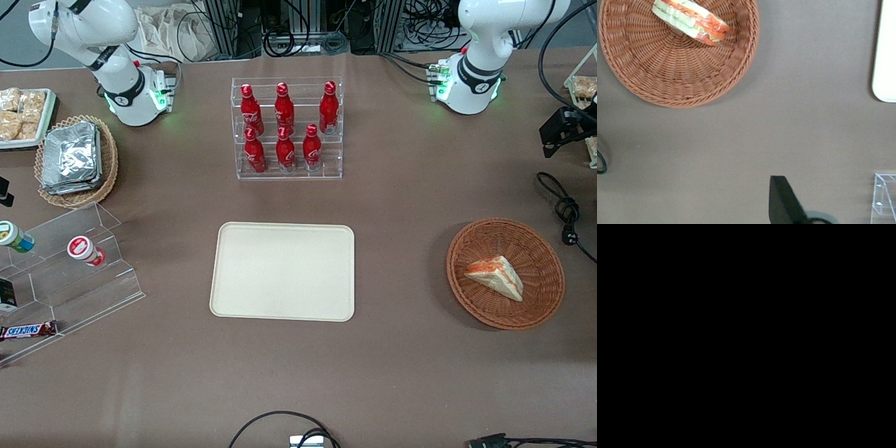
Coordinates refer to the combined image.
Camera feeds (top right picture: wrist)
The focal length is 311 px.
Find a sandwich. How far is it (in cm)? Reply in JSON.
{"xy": [690, 17], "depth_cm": 49.3}
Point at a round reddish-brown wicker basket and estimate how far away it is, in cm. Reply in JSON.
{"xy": [646, 69], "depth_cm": 61.6}
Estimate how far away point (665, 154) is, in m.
0.66
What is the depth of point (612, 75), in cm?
64.0
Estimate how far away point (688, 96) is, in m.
0.59
